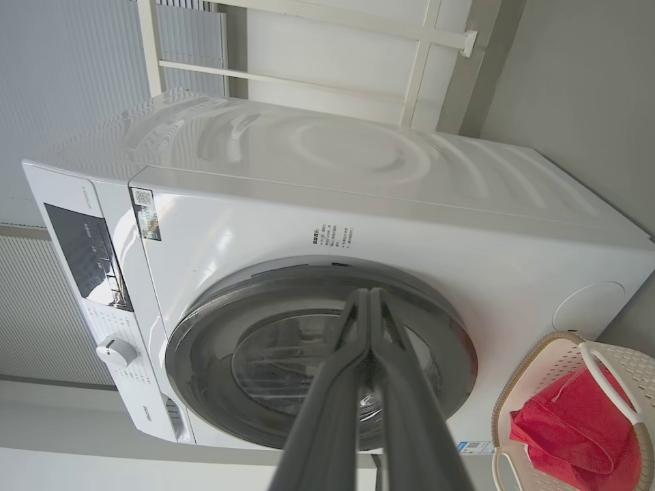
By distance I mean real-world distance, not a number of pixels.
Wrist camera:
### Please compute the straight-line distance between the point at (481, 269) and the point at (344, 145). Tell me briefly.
Looks like 334 mm.

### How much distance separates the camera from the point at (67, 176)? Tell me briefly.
Approximately 413 mm.

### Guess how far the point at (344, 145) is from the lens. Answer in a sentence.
Its depth is about 622 mm.

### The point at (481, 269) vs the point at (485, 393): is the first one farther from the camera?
no

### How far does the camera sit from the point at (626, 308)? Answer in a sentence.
It's about 481 mm away.

